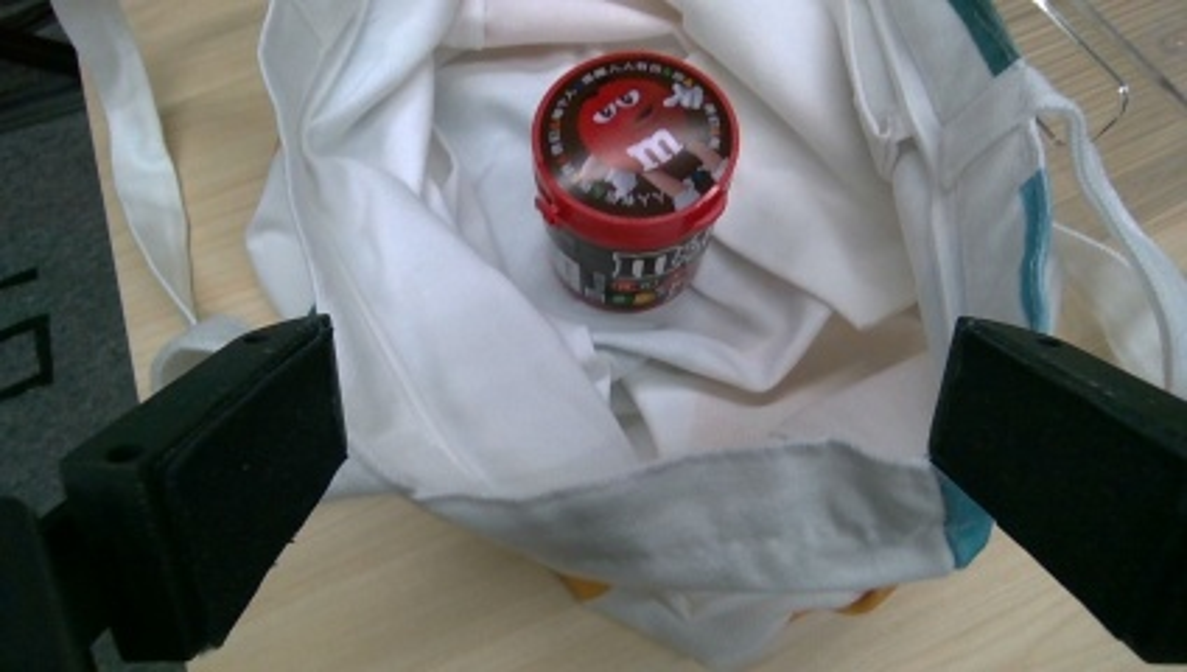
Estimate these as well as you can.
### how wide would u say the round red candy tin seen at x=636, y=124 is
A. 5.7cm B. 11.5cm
A.

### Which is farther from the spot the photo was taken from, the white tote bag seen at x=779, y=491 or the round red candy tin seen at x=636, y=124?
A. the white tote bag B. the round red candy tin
B.

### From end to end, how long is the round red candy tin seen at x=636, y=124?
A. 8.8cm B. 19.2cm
A.

